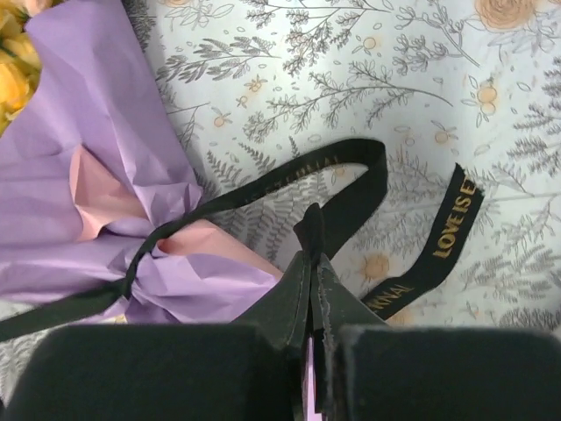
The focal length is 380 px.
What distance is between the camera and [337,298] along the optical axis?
9.4 cm

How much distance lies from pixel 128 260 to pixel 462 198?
23.9 cm

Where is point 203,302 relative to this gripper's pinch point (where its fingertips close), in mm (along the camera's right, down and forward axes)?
(-61, 39, 99)

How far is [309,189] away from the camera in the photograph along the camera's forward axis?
0.297 metres

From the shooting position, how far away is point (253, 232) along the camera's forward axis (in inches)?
12.24

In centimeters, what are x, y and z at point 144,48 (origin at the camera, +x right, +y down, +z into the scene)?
(-11.8, -14.1, 34.2)

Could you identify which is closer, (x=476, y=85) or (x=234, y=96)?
(x=476, y=85)

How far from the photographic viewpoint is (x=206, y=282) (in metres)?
0.242

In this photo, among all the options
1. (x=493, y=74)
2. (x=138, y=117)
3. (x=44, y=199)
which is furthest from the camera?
(x=138, y=117)

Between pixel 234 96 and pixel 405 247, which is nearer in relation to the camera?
pixel 405 247

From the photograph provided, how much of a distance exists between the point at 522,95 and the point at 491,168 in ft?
0.180

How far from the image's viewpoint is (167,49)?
335mm

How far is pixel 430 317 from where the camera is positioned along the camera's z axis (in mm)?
269

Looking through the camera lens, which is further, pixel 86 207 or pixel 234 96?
pixel 234 96

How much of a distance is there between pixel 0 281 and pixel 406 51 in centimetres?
31.3

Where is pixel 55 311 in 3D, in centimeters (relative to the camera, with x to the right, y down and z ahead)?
(-15.4, 7.0, 27.3)

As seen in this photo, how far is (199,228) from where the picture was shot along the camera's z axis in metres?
0.268

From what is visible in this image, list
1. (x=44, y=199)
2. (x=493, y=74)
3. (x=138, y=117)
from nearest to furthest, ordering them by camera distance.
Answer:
(x=493, y=74) < (x=44, y=199) < (x=138, y=117)

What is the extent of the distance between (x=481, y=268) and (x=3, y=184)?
0.334m

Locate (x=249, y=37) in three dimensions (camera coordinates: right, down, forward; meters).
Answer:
(-0.025, -0.141, 0.312)

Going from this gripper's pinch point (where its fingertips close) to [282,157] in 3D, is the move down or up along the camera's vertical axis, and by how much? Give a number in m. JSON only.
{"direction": "up", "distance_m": 0.062}

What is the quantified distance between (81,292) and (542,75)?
352mm

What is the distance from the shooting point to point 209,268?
9.55 inches

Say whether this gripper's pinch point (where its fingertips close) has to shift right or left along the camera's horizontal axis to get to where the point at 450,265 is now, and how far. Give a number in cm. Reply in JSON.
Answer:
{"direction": "right", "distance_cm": 11.1}

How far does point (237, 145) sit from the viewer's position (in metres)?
0.316

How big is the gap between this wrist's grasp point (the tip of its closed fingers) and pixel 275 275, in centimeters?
9.4

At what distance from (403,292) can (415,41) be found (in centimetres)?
18.5
